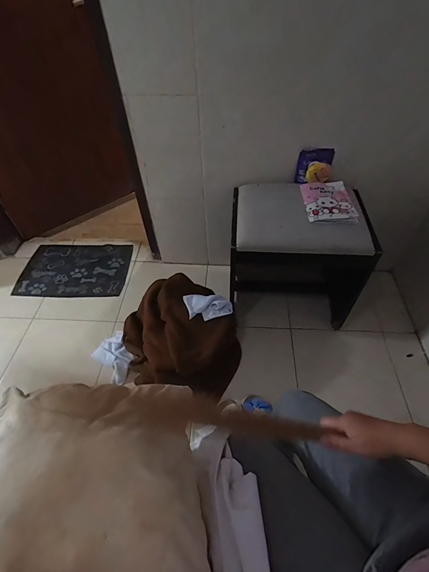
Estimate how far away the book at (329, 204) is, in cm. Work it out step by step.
Edge pixels: (299, 186), (357, 220)
True size ≈ 22.4 cm
Size in pixels = √((357 - 299)² + (220 - 186)²) = 67 px
Focal length ≈ 290 px
Distance from the camera = focal length × true size / size in pixels = 290 × 22.4 / 67 = 97.0 cm
